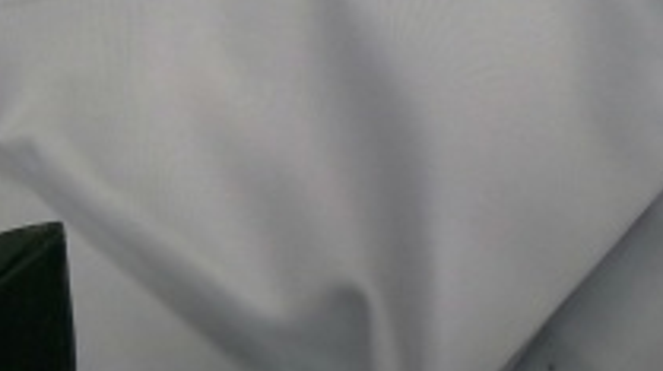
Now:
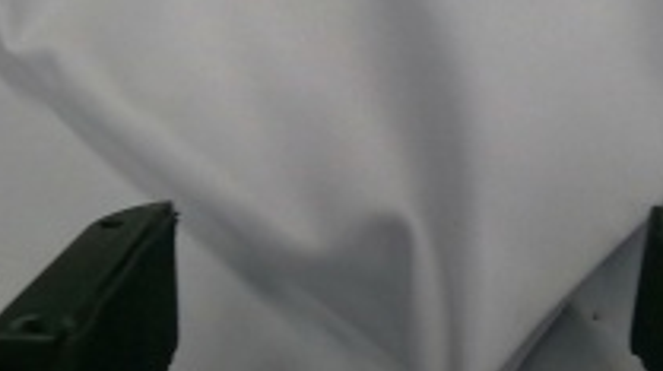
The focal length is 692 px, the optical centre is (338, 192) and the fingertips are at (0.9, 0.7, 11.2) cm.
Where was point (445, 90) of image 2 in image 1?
[400, 157]
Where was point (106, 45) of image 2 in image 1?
[82, 131]
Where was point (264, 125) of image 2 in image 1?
[231, 201]
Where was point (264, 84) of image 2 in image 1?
[230, 161]
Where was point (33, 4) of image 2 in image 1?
[13, 95]
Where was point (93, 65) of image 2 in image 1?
[71, 150]
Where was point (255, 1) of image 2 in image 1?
[220, 81]
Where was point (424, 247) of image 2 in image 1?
[381, 315]
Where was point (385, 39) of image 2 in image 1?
[342, 111]
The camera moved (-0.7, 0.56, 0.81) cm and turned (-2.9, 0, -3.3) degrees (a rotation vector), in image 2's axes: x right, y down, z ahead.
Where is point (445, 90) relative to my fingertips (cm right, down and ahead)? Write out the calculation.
Match in image 1: (400, 157)
Lens distortion: small
With the camera's turn undone = (400, 157) rotated by (2.9, 0, 3.3) degrees = (403, 125)
Shift in x = 403 - 445 = -42 px
Pixels from centre = 403 - 338 = 65 px
Depth = (focal length * move right - pixels from centre * move ahead) / shift = (692 * (-0.7) - 65 * 0.81) / (-42) = (-484.4 - 52.65) / (-42) = -537.05 / (-42) = 12.8 cm
Right of the camera = (x - centre x) * depth / focal length = (445 - 338) * 12.8 / 692 = 2.0 cm
Down from the camera = (y - centre y) * depth / focal length = (90 - 192) * 12.8 / 692 = -1.9 cm
From the fingertips = (right, down, depth) - fingertips = (2.0, -1.9, 12.8) - (0.9, 0.7, 11.2) = (1.1, -2.6, 1.6) cm
Between the fingers? no
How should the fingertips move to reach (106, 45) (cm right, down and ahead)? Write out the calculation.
Match in image 1: (82, 131)
Lens distortion: small
With the camera's turn undone = (82, 131) rotated by (2.9, 0, 3.3) degrees = (85, 81)
Shift in y = 81 - 45 = 36 px
Pixels from centre = 81 - 192 = -111 px
Depth = (focal length * move down - pixels from centre * move ahead) / shift = (692 * 0.56 - (-111) * 0.81) / 36 = (387.52 - (-89.91)) / 36 = 477.43 / 36 = 13.3 cm
Right of the camera = (x - centre x) * depth / focal length = (106 - 338) * 13.3 / 692 = -4.5 cm
Down from the camera = (y - centre y) * depth / focal length = (45 - 192) * 13.3 / 692 = -2.8 cm
From the fingertips = (right, down, depth) - fingertips = (-4.5, -2.8, 13.3) - (0.9, 0.7, 11.2) = (-5.4, -3.5, 2.1) cm
Between the fingers? no
